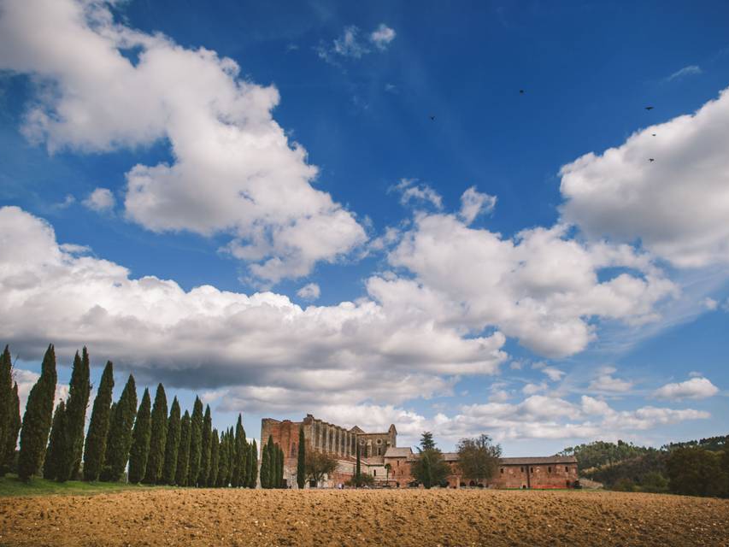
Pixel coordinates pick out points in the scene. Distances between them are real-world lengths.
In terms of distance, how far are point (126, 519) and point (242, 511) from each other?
4.60 m

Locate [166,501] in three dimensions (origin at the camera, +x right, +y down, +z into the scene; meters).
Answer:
(-9.30, 10.72, 24.44)

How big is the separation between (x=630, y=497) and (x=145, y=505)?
94.8ft

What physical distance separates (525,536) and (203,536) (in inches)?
485

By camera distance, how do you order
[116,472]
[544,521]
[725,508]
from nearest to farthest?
1. [544,521]
2. [725,508]
3. [116,472]

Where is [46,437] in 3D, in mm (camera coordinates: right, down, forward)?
(-18659, 9623, 30805)

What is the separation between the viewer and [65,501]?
22762 mm

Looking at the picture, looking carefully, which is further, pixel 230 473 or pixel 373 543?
pixel 230 473

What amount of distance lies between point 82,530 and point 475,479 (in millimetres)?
59642

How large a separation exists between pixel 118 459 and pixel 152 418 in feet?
15.7

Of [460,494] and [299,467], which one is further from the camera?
[299,467]

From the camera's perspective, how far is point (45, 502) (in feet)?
71.8

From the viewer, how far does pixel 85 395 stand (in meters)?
34.3

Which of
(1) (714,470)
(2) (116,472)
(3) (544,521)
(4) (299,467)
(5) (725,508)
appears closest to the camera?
(3) (544,521)

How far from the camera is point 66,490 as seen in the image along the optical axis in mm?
29629

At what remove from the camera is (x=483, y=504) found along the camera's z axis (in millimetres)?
26152

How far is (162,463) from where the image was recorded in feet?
136

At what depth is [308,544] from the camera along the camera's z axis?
18228mm

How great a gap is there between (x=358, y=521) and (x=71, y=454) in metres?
20.7

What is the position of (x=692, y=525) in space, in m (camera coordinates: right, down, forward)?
(14.90, 11.41, 22.67)

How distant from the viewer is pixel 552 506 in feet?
85.9

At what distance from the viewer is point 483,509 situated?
24664 mm
